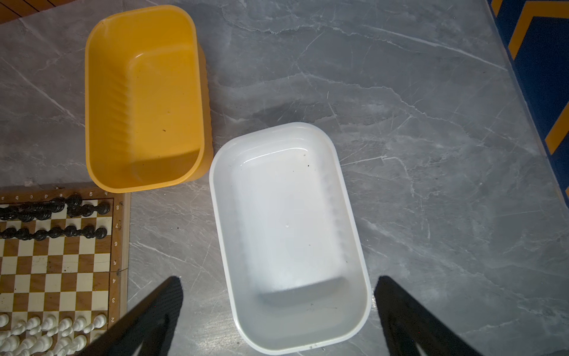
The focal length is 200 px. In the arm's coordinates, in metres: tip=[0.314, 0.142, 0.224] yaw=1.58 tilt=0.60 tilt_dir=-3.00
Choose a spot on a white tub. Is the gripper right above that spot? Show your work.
White tub: pixel (289, 216)
Where the gripper would land: (288, 225)
Offset right in the picture: about 0.001 m
Offset up in the picture: about 0.013 m
Picture right, in the arm's axes = (cos(yaw), sin(yaw)) = (cos(1.58), sin(1.58)) = (-0.009, 1.000)
Picture up, in the arm's axes = (-sin(yaw), cos(yaw)) = (-1.000, -0.009)
Move = offset right * picture right + offset up * picture up = 0.001 * (-0.009, 1.000) + 0.013 * (-1.000, -0.009) = (-0.013, 0.001) m
Target = tip + move = (0.314, 0.142) + (-0.013, 0.001) = (0.301, 0.143) m
Distance to move = sqrt((-0.013)^2 + 0.001^2) = 0.013 m
Lined up (within 0.02 m)? 0.013 < 0.02, so yes
